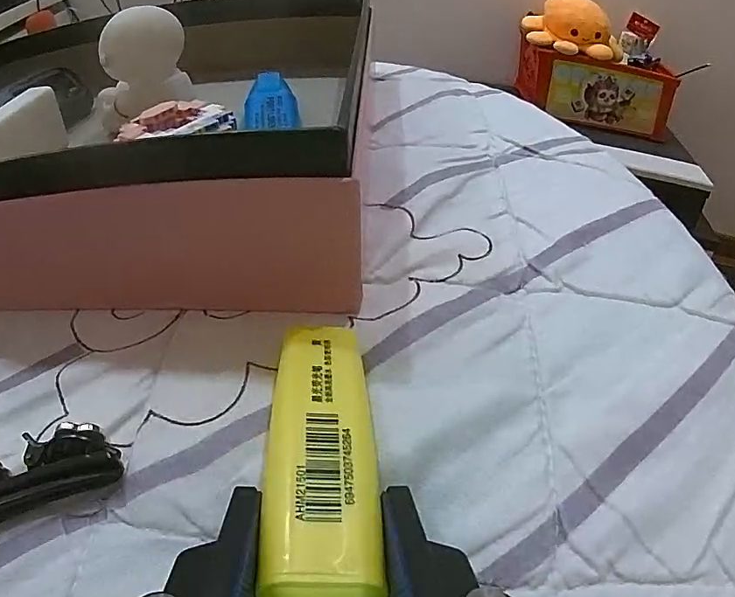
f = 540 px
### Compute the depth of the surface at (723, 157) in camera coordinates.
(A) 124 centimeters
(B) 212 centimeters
A

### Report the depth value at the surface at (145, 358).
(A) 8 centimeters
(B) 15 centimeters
B

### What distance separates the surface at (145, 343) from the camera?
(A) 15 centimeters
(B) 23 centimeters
A

